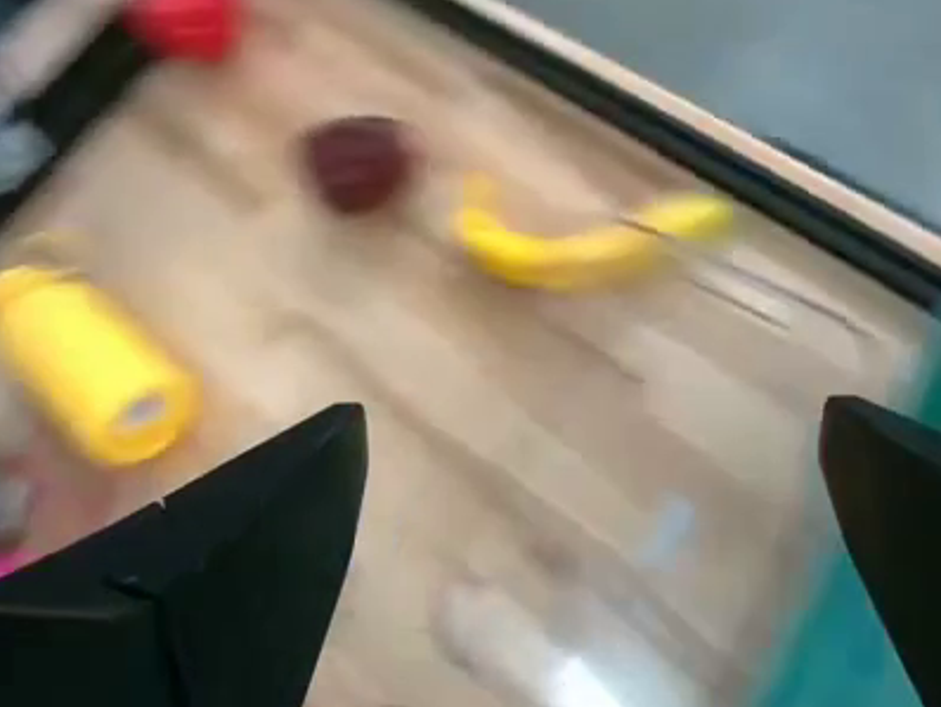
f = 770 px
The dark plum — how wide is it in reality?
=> 66 mm
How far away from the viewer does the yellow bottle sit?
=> 489 mm
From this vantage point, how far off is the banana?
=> 462 mm
